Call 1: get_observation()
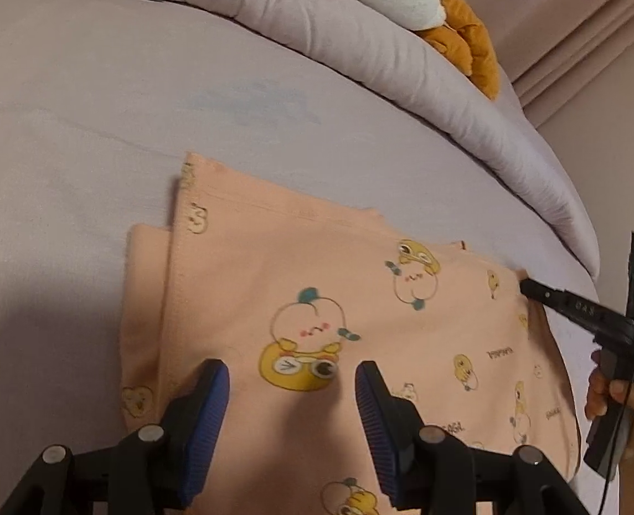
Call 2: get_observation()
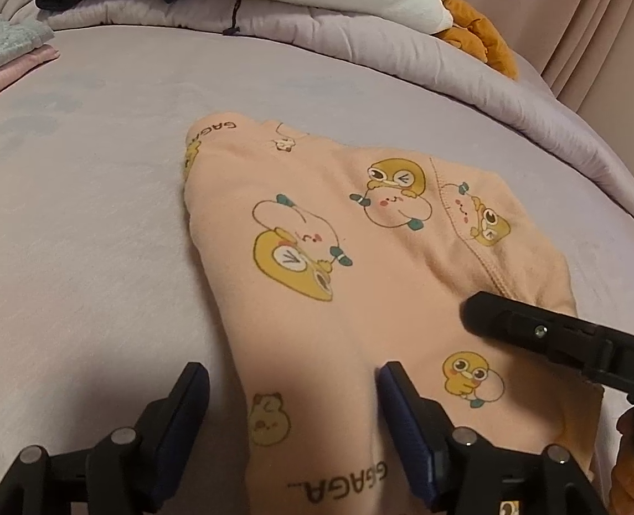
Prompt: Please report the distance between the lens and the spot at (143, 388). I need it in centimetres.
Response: 10.3 centimeters.

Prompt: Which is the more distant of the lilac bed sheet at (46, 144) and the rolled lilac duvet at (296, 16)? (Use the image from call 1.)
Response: The rolled lilac duvet.

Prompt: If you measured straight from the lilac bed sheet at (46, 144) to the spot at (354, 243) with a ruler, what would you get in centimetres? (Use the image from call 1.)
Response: 17.3 centimeters.

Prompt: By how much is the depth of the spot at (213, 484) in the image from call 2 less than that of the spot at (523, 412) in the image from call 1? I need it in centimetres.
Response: 12.5 centimeters.

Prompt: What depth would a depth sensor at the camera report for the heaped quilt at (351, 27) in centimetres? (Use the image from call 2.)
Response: 40.6 centimeters.

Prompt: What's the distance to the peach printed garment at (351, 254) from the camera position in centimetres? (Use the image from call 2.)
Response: 14.0 centimeters.

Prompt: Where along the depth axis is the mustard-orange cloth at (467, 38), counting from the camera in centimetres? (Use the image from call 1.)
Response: 46.8 centimeters.

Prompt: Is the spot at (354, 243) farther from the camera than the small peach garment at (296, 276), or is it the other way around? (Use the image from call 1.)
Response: The spot at (354, 243).

